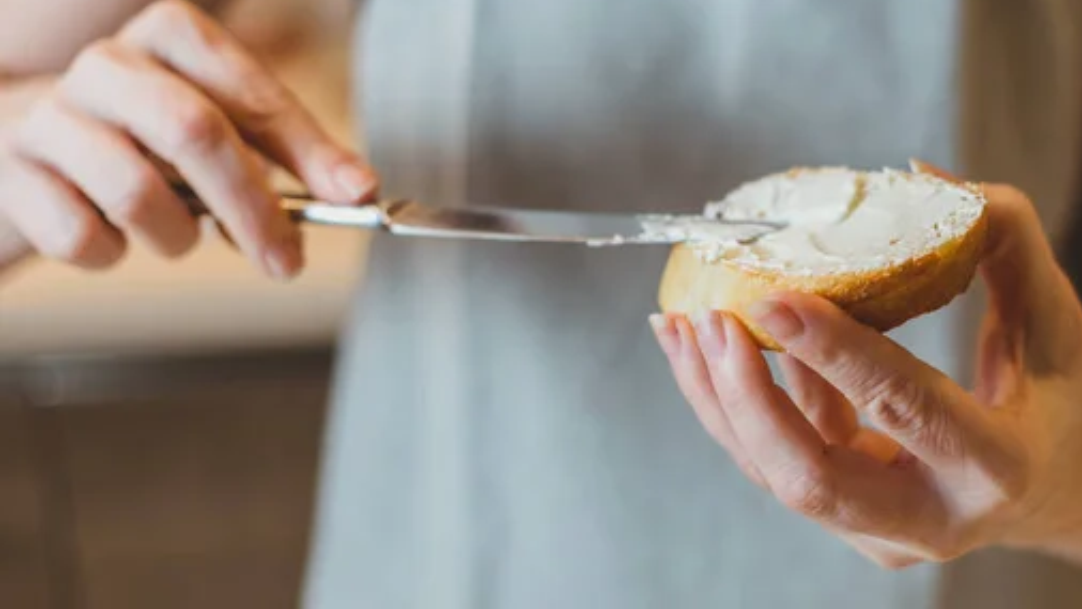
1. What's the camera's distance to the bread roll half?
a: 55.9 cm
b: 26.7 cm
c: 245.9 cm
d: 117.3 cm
a
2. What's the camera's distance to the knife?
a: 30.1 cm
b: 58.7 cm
b
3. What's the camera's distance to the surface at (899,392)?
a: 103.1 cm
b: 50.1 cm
b
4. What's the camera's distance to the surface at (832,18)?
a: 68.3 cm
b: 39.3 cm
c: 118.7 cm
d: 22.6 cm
a
